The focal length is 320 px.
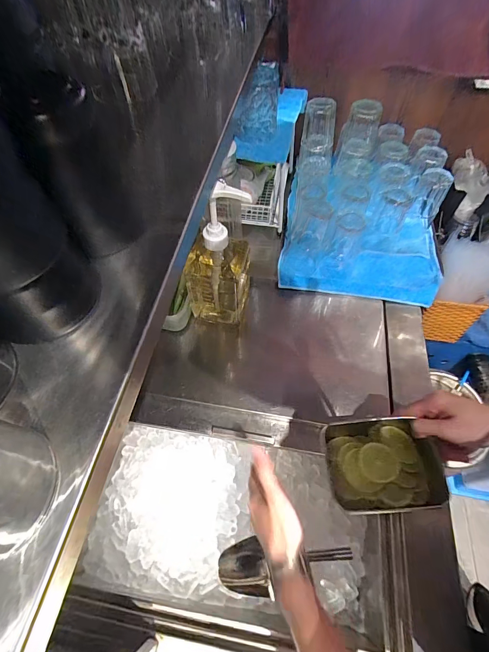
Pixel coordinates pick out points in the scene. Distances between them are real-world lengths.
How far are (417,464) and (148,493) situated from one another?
1.422 feet

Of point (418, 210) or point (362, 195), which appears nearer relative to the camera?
point (362, 195)

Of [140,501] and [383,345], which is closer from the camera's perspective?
[140,501]

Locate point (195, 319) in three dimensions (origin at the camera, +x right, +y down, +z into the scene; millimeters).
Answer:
(-98, -13, 648)

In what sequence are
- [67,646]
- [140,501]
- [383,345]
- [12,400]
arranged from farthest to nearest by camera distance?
[383,345] → [140,501] → [67,646] → [12,400]

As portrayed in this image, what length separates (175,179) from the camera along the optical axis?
1.820 feet

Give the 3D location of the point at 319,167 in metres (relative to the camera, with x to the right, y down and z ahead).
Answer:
(0.157, -0.332, 0.677)

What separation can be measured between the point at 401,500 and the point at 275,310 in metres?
0.386

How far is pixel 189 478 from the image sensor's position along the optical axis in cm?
58.8

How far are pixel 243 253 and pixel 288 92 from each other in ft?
1.289

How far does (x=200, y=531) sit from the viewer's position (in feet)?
1.823

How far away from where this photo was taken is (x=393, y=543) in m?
0.474

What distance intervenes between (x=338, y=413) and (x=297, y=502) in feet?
0.573

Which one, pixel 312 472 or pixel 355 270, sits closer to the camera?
pixel 312 472

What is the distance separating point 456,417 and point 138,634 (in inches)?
18.50

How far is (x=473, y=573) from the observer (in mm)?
1035

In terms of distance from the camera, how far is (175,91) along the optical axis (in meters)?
0.504

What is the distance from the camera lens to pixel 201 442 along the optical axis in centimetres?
60.6

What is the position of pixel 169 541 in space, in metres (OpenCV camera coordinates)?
(-0.125, 0.358, 0.536)

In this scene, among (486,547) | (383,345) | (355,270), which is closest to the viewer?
(383,345)

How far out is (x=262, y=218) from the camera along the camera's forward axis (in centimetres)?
74.5

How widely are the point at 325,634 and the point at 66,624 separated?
1.051 ft

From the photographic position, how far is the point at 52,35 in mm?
387
